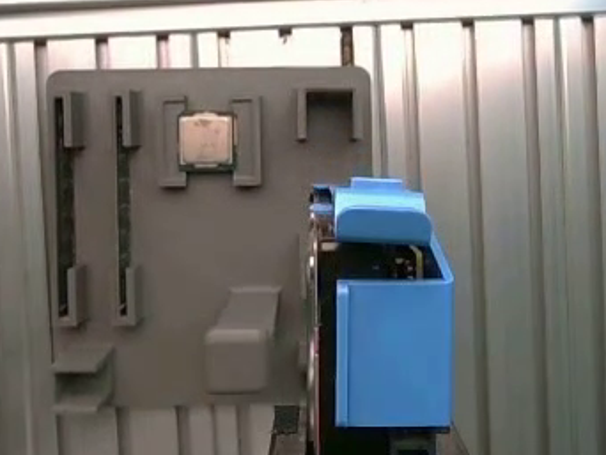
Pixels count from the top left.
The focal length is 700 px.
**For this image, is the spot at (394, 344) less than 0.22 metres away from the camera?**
yes

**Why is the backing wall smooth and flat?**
The wall isn't smooth and flat; it has vertical ridges and grooves.

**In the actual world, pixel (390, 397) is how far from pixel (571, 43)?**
0.397 metres

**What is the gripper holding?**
Nothing that can be seen

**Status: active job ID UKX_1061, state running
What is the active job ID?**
The active job ID is UKX_1061.

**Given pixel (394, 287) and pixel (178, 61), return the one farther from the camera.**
pixel (178, 61)

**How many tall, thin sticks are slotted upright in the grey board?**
There are two tall, thin sticks slotted upright in the board.

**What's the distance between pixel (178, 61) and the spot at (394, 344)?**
0.371 metres

